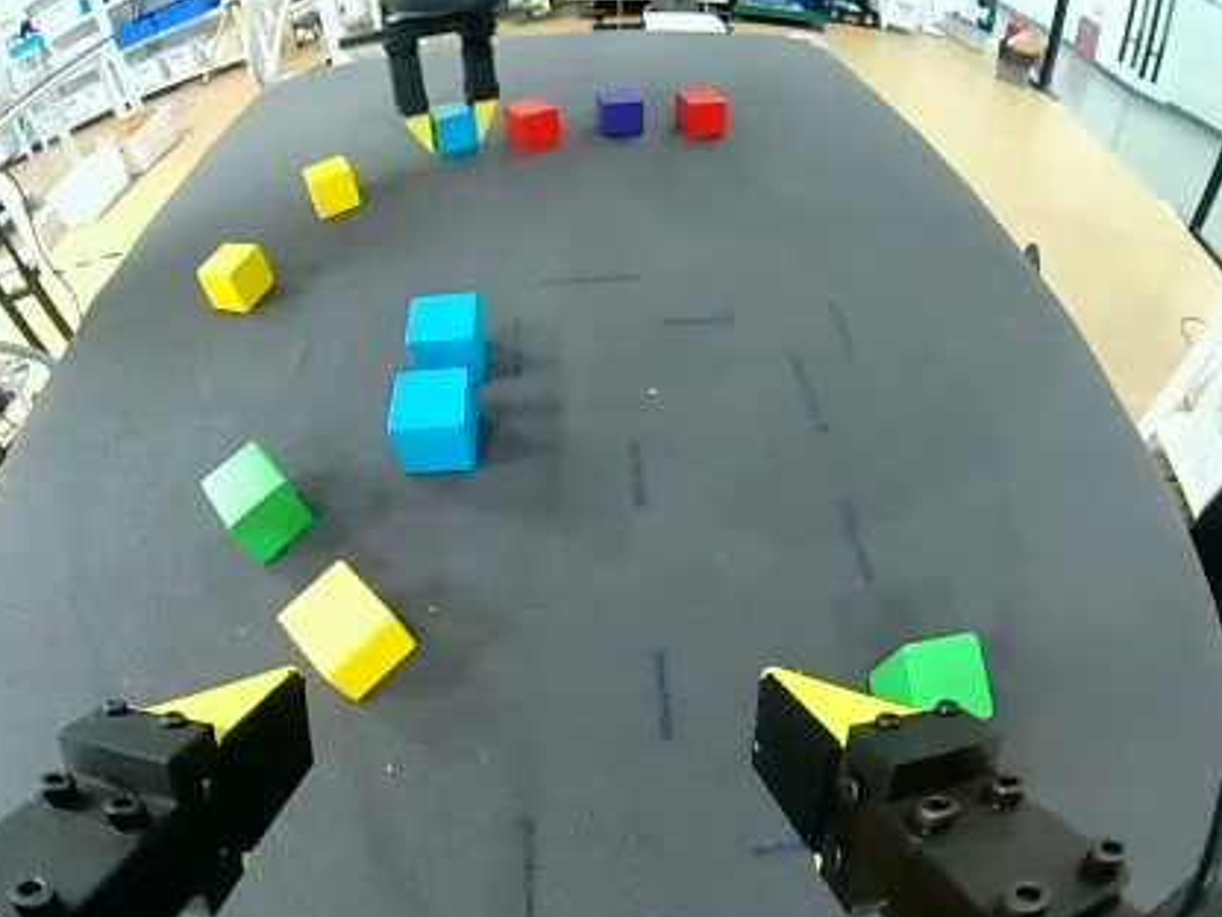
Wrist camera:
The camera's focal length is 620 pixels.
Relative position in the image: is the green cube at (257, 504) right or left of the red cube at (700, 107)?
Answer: left
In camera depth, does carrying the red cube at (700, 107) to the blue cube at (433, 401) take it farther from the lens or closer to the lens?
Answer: closer
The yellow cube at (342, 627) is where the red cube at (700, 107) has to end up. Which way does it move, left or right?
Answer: left
